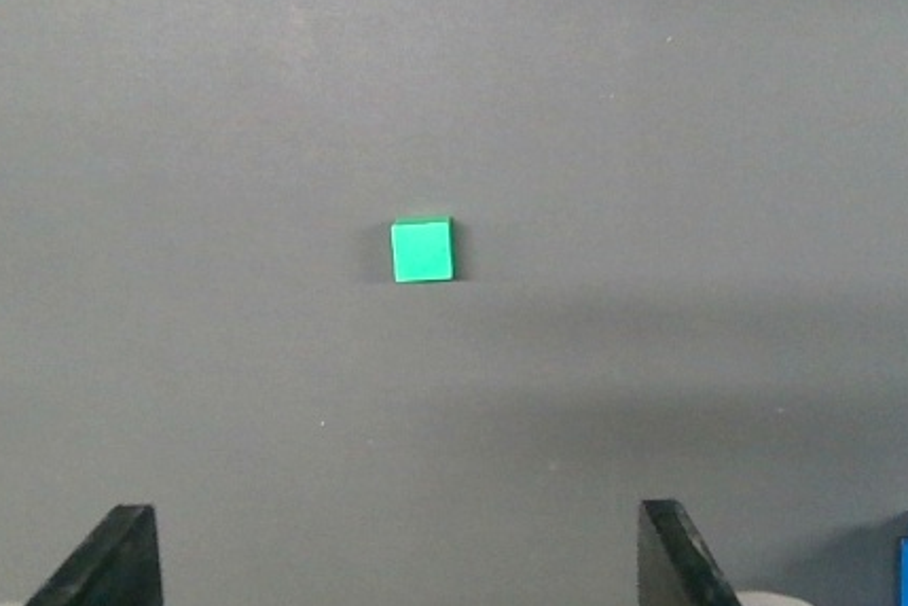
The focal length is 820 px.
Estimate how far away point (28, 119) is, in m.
0.530
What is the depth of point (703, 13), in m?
0.508
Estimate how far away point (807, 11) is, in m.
0.506
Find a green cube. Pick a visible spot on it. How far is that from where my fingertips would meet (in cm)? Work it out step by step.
Where the fingertips would meet: pixel (401, 557), depth ≈ 16.4 cm
Green cube: pixel (420, 242), depth ≈ 52.1 cm
Forward = object depth - fingertip depth = 52.1 - 16.4 = 35.7 cm
Right of the fingertips ≈ -1.1 cm
Down from the fingertips ≈ -6.5 cm
Total distance = √(forward² + right² + down²) = √(35.7² + (-1.1)² + (-6.5)²) = 36.3 cm
